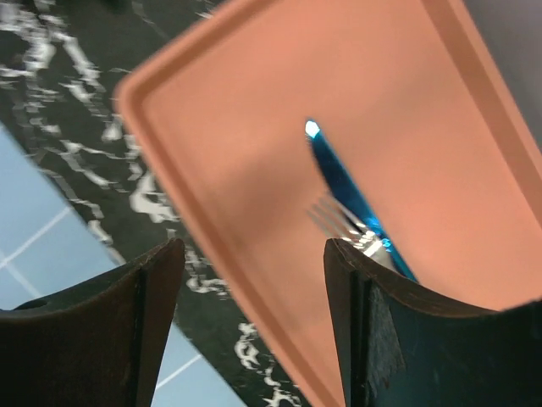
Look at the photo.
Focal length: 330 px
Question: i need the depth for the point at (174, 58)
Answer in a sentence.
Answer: I'd say 21.6 centimetres.

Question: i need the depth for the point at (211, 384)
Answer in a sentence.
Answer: I'd say 28.7 centimetres.

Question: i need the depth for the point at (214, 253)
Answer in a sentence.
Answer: I'd say 23.4 centimetres.

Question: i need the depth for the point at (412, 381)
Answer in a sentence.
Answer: I'd say 6.7 centimetres.

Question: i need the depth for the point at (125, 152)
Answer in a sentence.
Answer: I'd say 26.0 centimetres.

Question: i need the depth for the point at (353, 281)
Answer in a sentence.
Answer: I'd say 10.1 centimetres.

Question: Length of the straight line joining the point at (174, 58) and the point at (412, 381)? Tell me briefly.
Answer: Straight line: 21.9 centimetres.

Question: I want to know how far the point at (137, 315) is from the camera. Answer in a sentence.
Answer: I'd estimate 9.3 centimetres.

